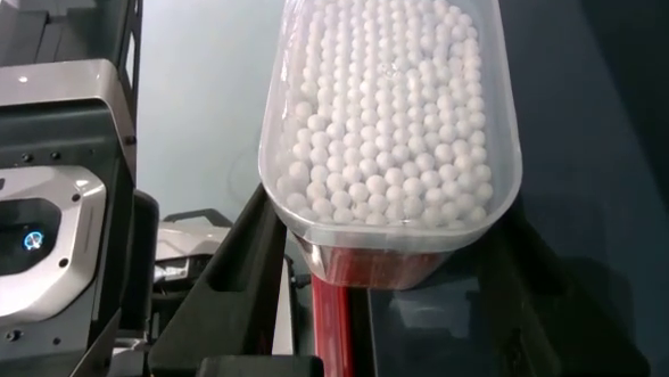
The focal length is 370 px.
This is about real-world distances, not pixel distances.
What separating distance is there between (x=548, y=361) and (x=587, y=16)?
21.1cm

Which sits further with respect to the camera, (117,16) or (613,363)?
(117,16)

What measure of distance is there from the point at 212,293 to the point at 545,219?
14.7 cm

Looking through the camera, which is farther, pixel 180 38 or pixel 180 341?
pixel 180 38

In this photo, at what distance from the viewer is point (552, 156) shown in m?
0.174

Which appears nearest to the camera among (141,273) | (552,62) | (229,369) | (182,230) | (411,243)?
(229,369)

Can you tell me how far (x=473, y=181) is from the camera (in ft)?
0.282

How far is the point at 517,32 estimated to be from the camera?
0.688ft

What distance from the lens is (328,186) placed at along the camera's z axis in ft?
0.286

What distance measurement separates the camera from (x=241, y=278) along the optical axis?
8.9 cm

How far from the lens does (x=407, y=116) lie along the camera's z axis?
94 millimetres

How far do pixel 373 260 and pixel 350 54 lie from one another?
0.056 meters

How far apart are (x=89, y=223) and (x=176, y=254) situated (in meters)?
0.732

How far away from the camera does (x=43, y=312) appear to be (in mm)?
296

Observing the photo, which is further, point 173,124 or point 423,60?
point 173,124

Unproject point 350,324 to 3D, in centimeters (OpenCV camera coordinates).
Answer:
(0.7, 5.9, 15.9)

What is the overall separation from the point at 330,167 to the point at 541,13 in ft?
0.644

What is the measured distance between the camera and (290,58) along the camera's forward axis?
3.94 inches

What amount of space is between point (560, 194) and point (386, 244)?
121 millimetres

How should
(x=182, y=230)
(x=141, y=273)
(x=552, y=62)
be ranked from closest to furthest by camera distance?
(x=552, y=62) < (x=141, y=273) < (x=182, y=230)

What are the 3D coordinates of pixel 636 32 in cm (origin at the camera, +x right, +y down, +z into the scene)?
(16.1, -8.3, 19.2)

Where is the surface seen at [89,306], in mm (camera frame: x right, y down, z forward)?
(-200, 97, 304)

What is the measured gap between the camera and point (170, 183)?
1229 mm
